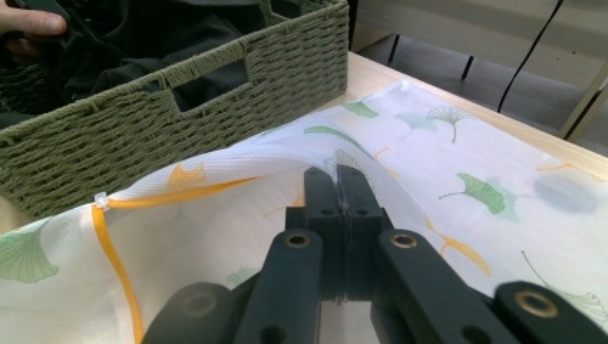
How far are the point at (191,129) and the point at (458,15) from each other?
[a] 2.211 m
[b] 3.520 m
[c] 1.389 m
[c] 1.389 m
How far are the point at (372,129) and the point at (552,209) from each other?
[a] 0.354 m
[b] 0.059 m
[c] 0.195 m
[d] 0.107 m
[c] 0.195 m
How far are the point at (399,317) and the point at (482,15) from each other?
[a] 1.509 m
[b] 2.498 m
[a] 1.509 m
Would you say the point at (372,129) sits under 0.64 m away from the camera?
[a] No
[b] Yes
[b] Yes
By how much does the camera's distance to the point at (482,15) exceed its distance to the point at (552,209)?
[a] 3.328 m
[b] 1.779 m
[c] 0.951 m
[c] 0.951 m
Report the depth value at the point at (191,129).
[a] 0.311 m
[b] 0.476 m
[c] 0.204 m
[a] 0.311 m
Say which is nearer to the lens: the point at (399,317) or the point at (458,15).
[a] the point at (399,317)
[b] the point at (458,15)
[a] the point at (399,317)
